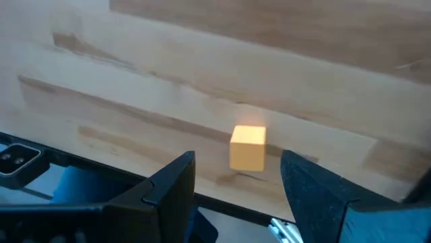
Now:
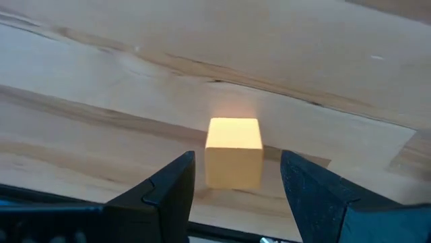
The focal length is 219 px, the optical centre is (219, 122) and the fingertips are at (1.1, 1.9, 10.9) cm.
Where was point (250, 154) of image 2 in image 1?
[255, 146]
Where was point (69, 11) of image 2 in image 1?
[157, 62]
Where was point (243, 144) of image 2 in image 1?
[252, 140]
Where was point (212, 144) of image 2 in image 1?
[234, 140]
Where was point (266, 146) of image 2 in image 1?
[269, 144]
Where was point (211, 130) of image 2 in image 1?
[234, 132]
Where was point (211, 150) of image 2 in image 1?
[232, 142]
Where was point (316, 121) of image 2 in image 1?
[306, 130]
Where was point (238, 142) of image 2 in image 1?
[251, 140]
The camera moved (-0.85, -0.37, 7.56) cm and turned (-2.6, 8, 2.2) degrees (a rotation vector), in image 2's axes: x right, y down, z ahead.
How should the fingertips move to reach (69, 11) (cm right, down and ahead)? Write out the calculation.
Same point in image 1: (157, 62)
Lens distortion: small
Corrected for the turn = (157, 62) rotated by (2.6, -8, -2.2) degrees = (119, 51)
Disparity in x = 119 - 69 = 50 px
Pixels from centre = 119 - 219 = -100 px
Depth = (focal length · move right - pixels from centre · move ahead) / disparity = (219 · (-0.85) - (-100) · 7.56) / 50 = (-186.15 - (-756)) / 50 = 569.85 / 50 = 11.4 cm
Right of the camera ≈ -8.0 cm
Down from the camera ≈ -5.8 cm
From the fingertips = (right, down, depth) - fingertips = (-8.0, -5.8, 11.4) - (1.1, 1.9, 10.9) = (-9.1, -7.7, 0.5) cm
Is that point where the fingertips would close? no
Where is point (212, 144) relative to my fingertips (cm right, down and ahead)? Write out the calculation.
Same point in image 1: (234, 140)
Lens distortion: small, but the shift is too small to rely on once the turn is undone
Estimated depth ≈ 11.1 cm
Right of the camera = (x - centre x) · depth / focal length = (212 - 219) · 11.1 / 219 = -0.4 cm
Down from the camera = (y - centre y) · depth / focal length = (144 - 122) · 11.1 / 219 = 1.1 cm
From the fingertips = (right, down, depth) - fingertips = (-0.4, 1.1, 11.1) - (1.1, 1.9, 10.9) = (-1.5, -0.8, 0.2) cm
Is that point where the fingertips would close? yes
